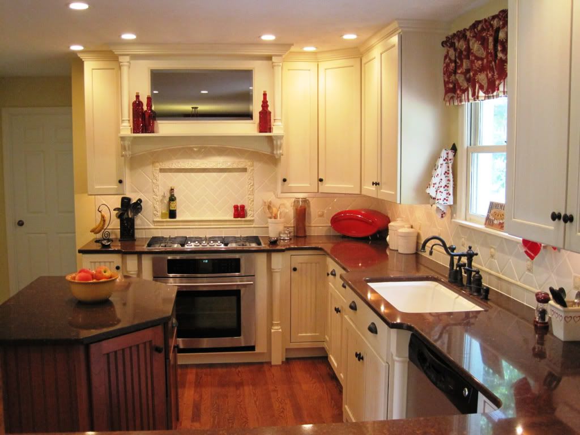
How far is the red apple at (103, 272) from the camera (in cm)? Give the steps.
Endpoints: (93, 274), (113, 274)
Physical span ≈ 9.6 cm
Apparent span = 113 - 93 = 20 px
Focal length ≈ 590 px
Depth = focal length × physical span / apparent span = 590 × 9.6 / 20 = 283.2 cm
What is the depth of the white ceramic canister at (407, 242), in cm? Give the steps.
Endpoints: (407, 227), (407, 254)
Physical span ≈ 18.5 cm
Apparent span = 254 - 227 = 27 px
Depth = focal length × physical span / apparent span = 590 × 18.5 / 27 = 404.3 cm
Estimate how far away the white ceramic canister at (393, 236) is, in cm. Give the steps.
Endpoints: (406, 221), (390, 249)
Physical span ≈ 23.5 cm
Apparent span = √((406 - 390)² + (249 - 221)²) = 32 px
Depth = focal length × physical span / apparent span = 590 × 23.5 / 32 = 433.3 cm
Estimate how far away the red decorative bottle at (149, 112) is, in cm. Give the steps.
Endpoints: (149, 95), (150, 133)
Physical span ≈ 28.8 cm
Apparent span = √((150 - 149)² + (133 - 95)²) = 38 px
Depth = focal length × physical span / apparent span = 590 × 28.8 / 38 = 447.2 cm
